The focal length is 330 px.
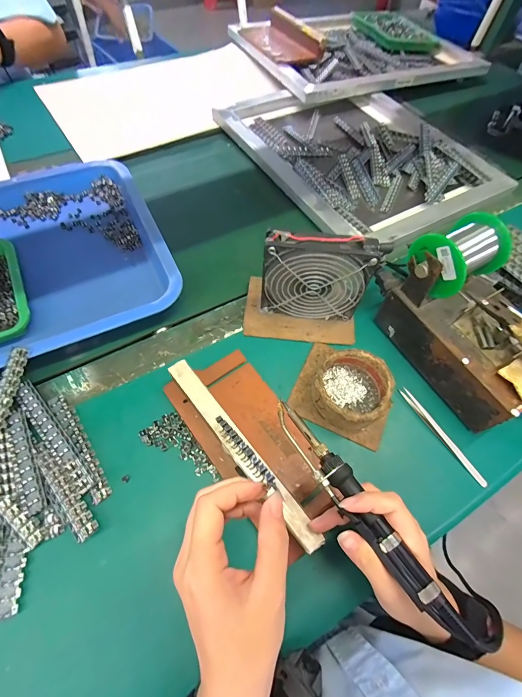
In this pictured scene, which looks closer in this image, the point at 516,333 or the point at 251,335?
the point at 516,333

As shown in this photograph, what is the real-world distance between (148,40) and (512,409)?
279.3 centimetres

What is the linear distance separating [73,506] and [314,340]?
314 mm

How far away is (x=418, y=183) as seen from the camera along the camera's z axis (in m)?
0.582

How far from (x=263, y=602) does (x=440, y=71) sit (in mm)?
1088

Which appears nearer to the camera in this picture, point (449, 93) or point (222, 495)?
point (222, 495)

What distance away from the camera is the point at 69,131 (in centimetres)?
63.9

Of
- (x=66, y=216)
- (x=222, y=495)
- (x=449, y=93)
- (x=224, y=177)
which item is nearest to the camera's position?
(x=222, y=495)

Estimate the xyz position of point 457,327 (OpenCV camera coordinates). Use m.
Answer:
(0.217, -0.023, 0.363)

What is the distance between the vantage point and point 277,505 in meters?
0.215

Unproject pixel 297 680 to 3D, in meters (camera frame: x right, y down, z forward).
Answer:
(0.025, 0.228, 0.226)

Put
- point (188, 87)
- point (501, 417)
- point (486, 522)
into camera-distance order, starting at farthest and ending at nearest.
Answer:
point (486, 522)
point (188, 87)
point (501, 417)

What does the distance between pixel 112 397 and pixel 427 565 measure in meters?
0.340

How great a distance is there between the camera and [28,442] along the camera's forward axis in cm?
33.3

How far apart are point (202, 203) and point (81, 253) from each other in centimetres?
21.0

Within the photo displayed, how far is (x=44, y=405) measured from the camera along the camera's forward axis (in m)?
0.351

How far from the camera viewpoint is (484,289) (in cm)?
39.8

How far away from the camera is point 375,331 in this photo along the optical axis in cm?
44.3

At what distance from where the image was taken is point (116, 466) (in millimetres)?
336

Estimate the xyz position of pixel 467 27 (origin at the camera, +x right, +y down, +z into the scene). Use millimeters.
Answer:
(536, -834, 853)

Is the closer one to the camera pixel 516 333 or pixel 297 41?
pixel 516 333

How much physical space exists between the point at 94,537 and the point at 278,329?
0.964 ft

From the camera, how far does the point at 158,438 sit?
0.349 meters
